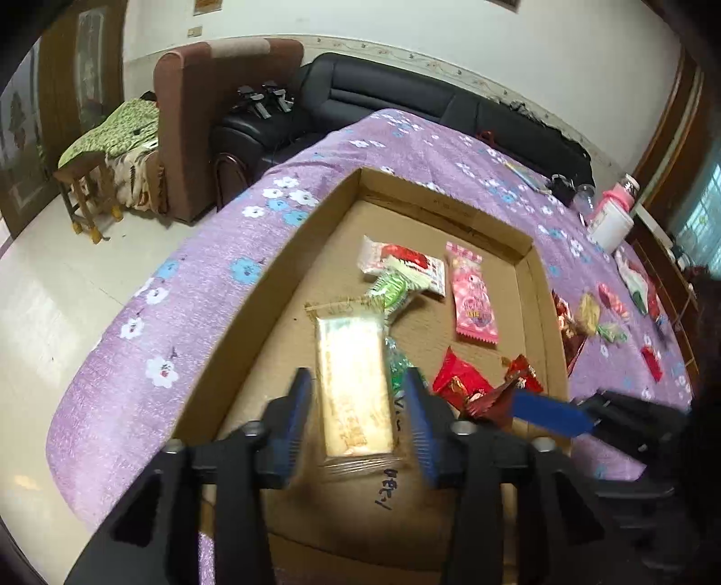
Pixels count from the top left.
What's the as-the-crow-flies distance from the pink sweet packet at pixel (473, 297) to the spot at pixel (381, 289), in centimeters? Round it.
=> 8 centimeters
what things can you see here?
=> cardboard box, wrapped snacks, flowered tablecloth, black sofa, wooden stool, pink and white bottle
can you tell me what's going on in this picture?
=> a gripper is held over a cardboard box of wrapped snacks and sweets on a table with a flowered cloth, in a room with a black sofa.
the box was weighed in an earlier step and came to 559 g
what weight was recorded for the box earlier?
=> 559 g
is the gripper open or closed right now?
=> open
